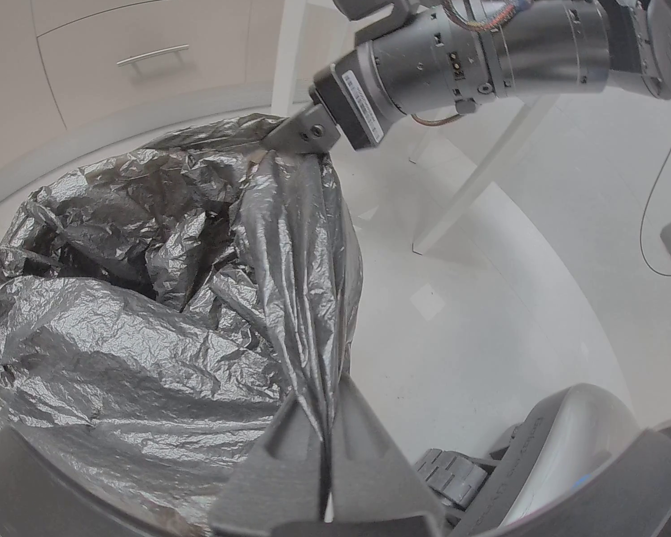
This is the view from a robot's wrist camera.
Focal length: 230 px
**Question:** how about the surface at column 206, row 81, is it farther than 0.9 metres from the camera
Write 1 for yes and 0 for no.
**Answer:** 0

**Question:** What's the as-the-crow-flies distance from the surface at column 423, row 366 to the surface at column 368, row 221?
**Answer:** 0.313 metres

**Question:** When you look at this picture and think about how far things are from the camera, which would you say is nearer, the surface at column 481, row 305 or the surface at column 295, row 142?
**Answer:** the surface at column 295, row 142

